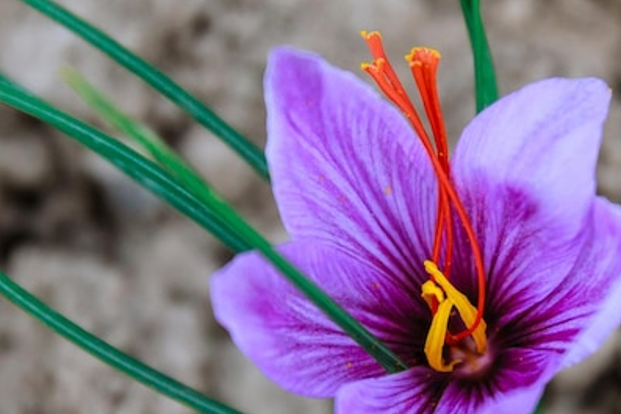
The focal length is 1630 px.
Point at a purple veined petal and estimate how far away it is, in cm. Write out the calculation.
Position in the image: (346, 164)
Edge pixels: (274, 52), (421, 280)
Apparent size = sqrt((421 - 274)^2 + (280 - 52)^2) = 271 px
Physical size ≈ 3.5 cm
Distance = focal length * physical size / apparent size = 1630 * 3.5 / 271 = 21.1 cm
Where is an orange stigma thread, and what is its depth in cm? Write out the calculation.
Position in the image: (446, 200)
Edge pixels: (374, 32), (455, 363)
Apparent size = sqrt((455 - 374)^2 + (363 - 32)^2) = 341 px
Physical size ≈ 4.4 cm
Distance = focal length * physical size / apparent size = 1630 * 4.4 / 341 = 21.0 cm
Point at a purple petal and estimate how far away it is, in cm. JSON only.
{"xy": [556, 317], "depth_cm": 21.1}
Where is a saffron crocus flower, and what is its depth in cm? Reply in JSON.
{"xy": [437, 263], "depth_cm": 21.9}
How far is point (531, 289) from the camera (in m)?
0.21
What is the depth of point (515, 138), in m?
0.20
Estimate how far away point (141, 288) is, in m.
0.30
